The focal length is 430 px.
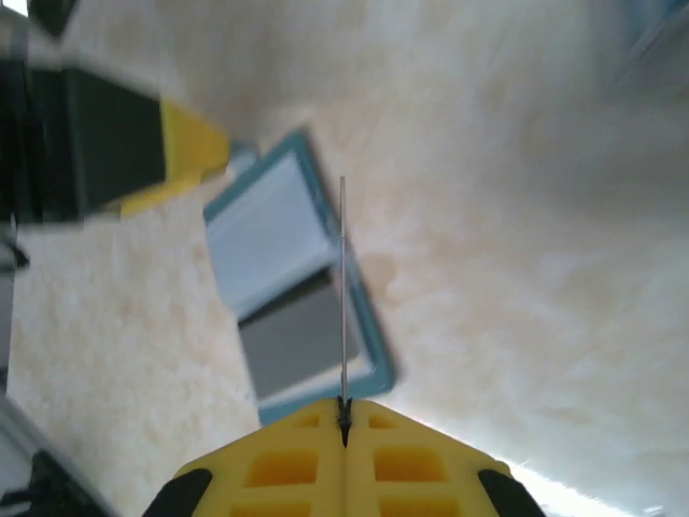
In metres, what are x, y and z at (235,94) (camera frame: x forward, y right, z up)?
(0.292, -0.076, 0.117)

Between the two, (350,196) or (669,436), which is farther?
(350,196)

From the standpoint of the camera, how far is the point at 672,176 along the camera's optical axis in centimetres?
15.6

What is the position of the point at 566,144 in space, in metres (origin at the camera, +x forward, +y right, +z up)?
(0.175, 0.093, 0.049)

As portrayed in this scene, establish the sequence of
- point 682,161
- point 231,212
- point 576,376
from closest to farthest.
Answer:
point 682,161 < point 576,376 < point 231,212

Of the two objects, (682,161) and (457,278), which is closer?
(682,161)

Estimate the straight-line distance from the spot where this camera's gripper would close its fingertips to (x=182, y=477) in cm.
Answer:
4.0

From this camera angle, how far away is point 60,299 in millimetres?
458

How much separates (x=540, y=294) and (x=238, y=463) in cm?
15.6

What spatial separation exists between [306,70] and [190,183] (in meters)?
0.099

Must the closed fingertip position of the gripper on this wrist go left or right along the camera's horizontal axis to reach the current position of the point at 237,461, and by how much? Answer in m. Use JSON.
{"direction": "left", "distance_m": 0.017}

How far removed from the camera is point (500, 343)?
19.3 centimetres

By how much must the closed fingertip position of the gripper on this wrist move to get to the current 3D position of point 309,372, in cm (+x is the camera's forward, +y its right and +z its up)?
(14.7, -2.1, -2.6)

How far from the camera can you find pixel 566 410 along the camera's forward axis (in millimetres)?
177

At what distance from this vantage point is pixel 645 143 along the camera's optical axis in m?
0.160

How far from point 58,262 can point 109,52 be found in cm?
22.8

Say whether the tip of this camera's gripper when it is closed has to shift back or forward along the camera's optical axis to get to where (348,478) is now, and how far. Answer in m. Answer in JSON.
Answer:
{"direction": "back", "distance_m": 0.032}

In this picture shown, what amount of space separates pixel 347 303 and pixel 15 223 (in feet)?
0.491

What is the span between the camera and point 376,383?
21.7 centimetres

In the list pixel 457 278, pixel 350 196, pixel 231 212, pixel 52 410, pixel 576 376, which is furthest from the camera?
pixel 52 410

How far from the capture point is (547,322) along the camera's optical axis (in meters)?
0.181

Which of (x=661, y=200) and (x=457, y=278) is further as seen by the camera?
(x=457, y=278)

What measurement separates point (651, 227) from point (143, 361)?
0.369 metres

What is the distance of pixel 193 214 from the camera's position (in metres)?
0.321

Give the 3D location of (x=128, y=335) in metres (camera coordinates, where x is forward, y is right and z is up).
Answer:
(0.377, -0.194, -0.065)

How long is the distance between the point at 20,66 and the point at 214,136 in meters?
0.074

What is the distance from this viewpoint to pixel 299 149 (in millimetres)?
247
